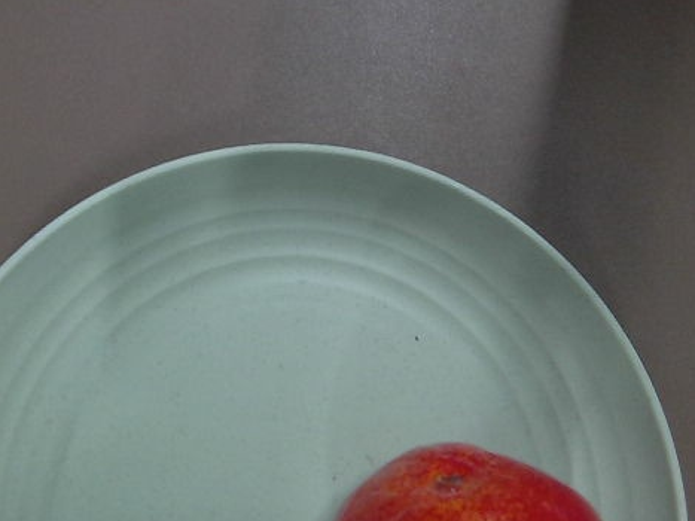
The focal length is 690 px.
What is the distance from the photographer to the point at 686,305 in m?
0.245

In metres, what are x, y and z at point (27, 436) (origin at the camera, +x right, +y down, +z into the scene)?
(-0.098, 0.054, 0.206)

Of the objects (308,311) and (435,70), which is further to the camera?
(435,70)

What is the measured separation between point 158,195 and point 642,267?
0.166 m

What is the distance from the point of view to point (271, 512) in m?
0.216

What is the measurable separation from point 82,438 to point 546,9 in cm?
21.8

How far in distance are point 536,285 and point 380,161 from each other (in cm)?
6.3

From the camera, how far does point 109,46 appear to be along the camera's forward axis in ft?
0.777

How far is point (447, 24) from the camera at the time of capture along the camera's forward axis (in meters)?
0.249

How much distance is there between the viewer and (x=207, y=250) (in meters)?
0.220

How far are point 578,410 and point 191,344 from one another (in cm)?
12.5

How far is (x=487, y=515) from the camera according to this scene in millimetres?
166

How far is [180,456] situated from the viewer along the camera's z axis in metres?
0.215

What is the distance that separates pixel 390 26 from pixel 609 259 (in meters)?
0.113

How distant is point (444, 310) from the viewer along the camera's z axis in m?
0.227

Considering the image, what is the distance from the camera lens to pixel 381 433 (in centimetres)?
22.3

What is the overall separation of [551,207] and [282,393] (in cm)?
11.3

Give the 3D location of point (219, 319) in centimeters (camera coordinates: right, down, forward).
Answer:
(-4.2, 1.9, 22.2)

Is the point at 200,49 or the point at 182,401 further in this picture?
the point at 200,49

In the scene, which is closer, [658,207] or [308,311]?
[308,311]

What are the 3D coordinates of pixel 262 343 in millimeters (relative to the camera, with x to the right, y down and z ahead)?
(-28, 27, 223)
